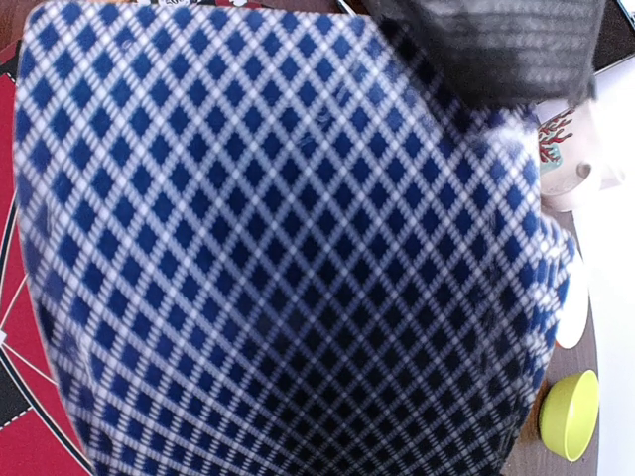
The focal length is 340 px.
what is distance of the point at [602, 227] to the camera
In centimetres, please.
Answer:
40.0 centimetres
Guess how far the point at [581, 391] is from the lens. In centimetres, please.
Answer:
31.0 centimetres
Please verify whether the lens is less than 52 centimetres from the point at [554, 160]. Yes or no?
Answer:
yes
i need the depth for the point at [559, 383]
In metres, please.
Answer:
0.306 metres
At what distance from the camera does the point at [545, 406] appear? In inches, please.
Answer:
11.7 inches
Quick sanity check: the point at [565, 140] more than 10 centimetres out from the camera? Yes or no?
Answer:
yes
